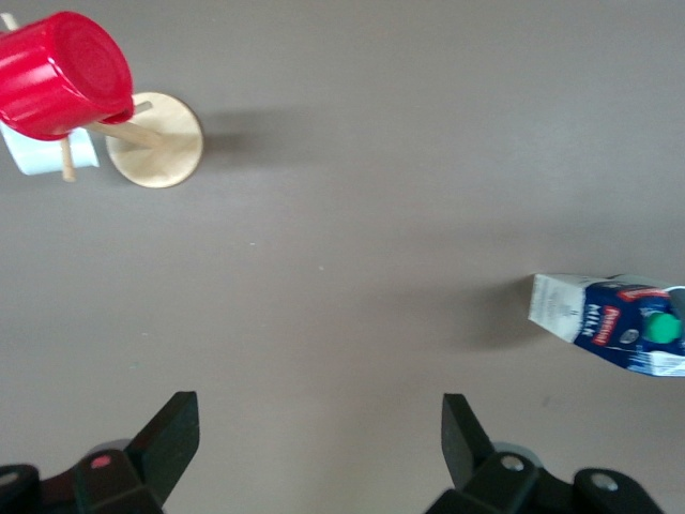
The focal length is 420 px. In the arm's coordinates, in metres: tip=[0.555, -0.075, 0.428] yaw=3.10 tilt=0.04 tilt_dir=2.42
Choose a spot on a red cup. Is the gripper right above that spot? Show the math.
Red cup: pixel (65, 74)
Where the gripper would land: (330, 271)
Offset right in the picture ≈ -0.162 m
Offset up in the picture ≈ 0.174 m
Picture right, in the arm's axes = (cos(yaw), sin(yaw)) = (cos(3.10), sin(3.10)) = (-0.999, 0.042)
Picture up, in the arm's axes = (-sin(yaw), cos(yaw)) = (-0.042, -0.999)
Move = offset right × picture right + offset up × picture up = -0.162 × (-0.999, 0.042) + 0.174 × (-0.042, -0.999) = (0.155, -0.181) m
New position = tip + move = (0.555, -0.075) + (0.155, -0.181) = (0.710, -0.256) m
Distance to move = √(0.155² + (-0.181)²) = 0.238 m
Lined up (within 0.02 m)? 0.238 ≥ 0.02, so no
